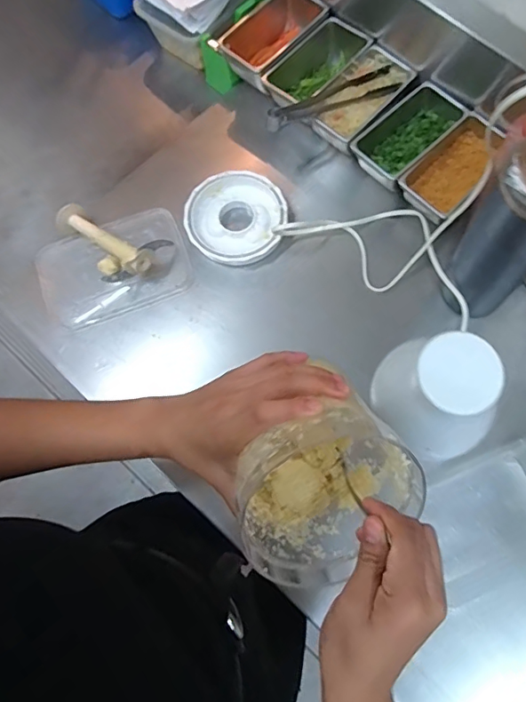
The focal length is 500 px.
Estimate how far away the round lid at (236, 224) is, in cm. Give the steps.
Edges: (183, 218), (289, 218)
True size ≈ 13.2 cm
Apparent size = 289 - 183 = 106 px
Depth = focal length * true size / apparent size = 500 * 13.2 / 106 = 62.3 cm
